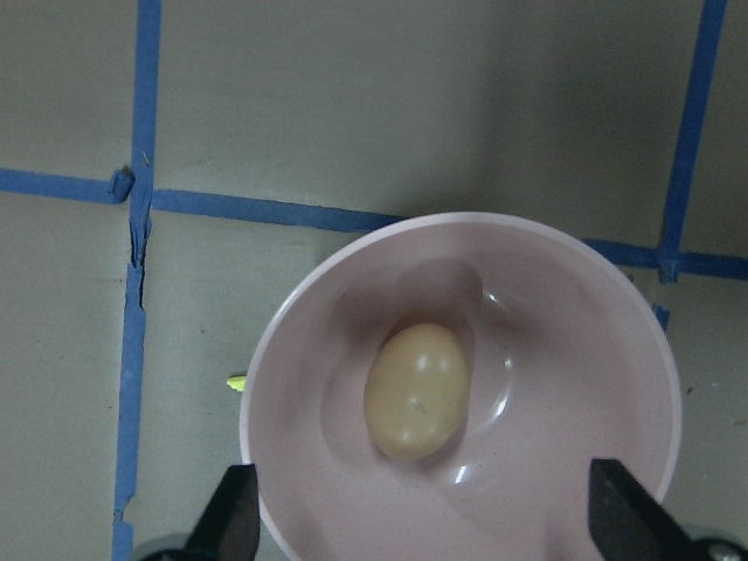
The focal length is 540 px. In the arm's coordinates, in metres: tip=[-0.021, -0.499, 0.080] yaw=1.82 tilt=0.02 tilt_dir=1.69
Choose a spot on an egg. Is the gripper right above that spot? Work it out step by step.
Egg: at (416, 390)
Spot straight below the gripper: (407, 417)
Offset right in the image ~ 0.004 m
Offset up in the image ~ 0.010 m
Image right, in the arm's axes = (cos(yaw), sin(yaw)) = (cos(1.82), sin(1.82)) = (-0.247, 0.969)
Image up, in the arm's axes = (-sin(yaw), cos(yaw)) = (-0.969, -0.247)
Move = offset right * image right + offset up * image up = 0.004 * (-0.247, 0.969) + 0.010 * (-0.969, -0.247) = (-0.011, 0.001) m
Goal = tip + move = (-0.021, -0.499) + (-0.011, 0.001) = (-0.032, -0.498) m
Distance to move = sqrt((-0.011)**2 + 0.001**2) = 0.011 m
Lined up (within 0.02 m)? 0.011 < 0.02, so yes
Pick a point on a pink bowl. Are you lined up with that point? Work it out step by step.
Pink bowl: at (575, 376)
Spot straight below the gripper: (407, 417)
Offset right in the image ~ 0.069 m
Offset up in the image ~ 0.010 m
Image right, in the arm's axes = (cos(yaw), sin(yaw)) = (cos(1.82), sin(1.82)) = (-0.247, 0.969)
Image up, in the arm's axes = (-sin(yaw), cos(yaw)) = (-0.969, -0.247)
Move = offset right * image right + offset up * image up = 0.069 * (-0.247, 0.969) + 0.010 * (-0.969, -0.247) = (-0.027, 0.064) m
Goal = tip + move = (-0.021, -0.499) + (-0.027, 0.064) = (-0.048, -0.435) m
Distance to move = sqrt((-0.027)**2 + 0.064**2) = 0.069 m
Lined up (within 0.02 m)? 0.069 >= 0.02, so no
